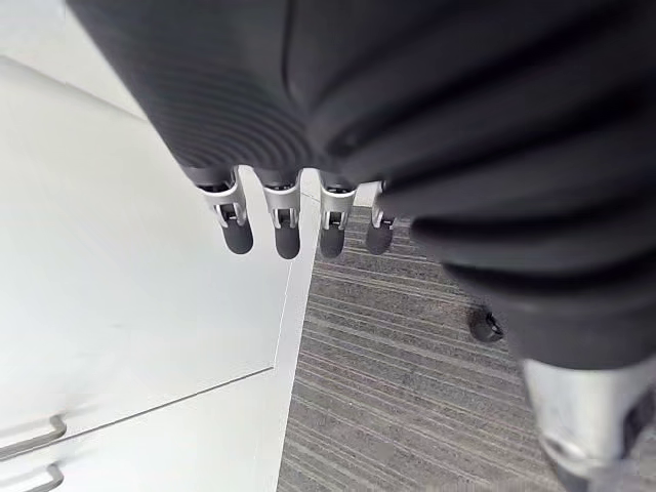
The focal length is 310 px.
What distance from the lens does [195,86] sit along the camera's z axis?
0.06 meters

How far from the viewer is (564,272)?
0.07m

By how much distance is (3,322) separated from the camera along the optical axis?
28.2 cm

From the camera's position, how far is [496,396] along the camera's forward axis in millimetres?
524

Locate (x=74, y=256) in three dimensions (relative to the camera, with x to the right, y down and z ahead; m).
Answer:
(-0.274, 0.003, 0.324)

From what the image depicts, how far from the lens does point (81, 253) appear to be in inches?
12.95

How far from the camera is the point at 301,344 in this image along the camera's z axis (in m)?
0.68

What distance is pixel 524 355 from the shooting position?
0.10m

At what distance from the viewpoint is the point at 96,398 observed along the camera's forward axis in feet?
1.23

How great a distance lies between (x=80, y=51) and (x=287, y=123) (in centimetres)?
33.2

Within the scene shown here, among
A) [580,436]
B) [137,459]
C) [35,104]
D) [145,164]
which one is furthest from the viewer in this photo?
[137,459]

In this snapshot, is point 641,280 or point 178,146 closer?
point 641,280

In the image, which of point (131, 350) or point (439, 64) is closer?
point (439, 64)

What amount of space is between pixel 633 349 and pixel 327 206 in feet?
0.41

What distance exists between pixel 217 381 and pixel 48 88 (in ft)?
1.54

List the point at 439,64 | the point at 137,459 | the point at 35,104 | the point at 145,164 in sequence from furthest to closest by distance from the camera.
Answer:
the point at 137,459 > the point at 145,164 > the point at 35,104 > the point at 439,64

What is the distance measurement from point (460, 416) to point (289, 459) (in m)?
0.40

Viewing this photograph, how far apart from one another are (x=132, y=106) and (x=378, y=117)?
36.9 cm

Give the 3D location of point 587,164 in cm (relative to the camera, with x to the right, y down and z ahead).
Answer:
(4.3, -1.5, 5.4)

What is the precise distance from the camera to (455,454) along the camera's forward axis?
1.818 ft

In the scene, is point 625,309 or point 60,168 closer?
point 625,309

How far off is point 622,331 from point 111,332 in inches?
18.13

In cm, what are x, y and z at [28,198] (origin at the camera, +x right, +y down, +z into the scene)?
(-28.1, -5.1, 28.1)
